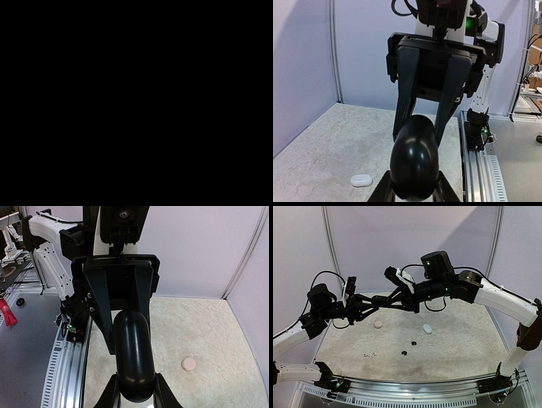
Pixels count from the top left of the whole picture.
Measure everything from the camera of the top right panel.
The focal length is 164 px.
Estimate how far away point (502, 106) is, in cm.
80.8
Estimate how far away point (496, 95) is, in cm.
79.1
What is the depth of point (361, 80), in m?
0.903
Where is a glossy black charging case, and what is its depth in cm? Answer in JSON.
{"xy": [414, 158], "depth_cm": 7.0}
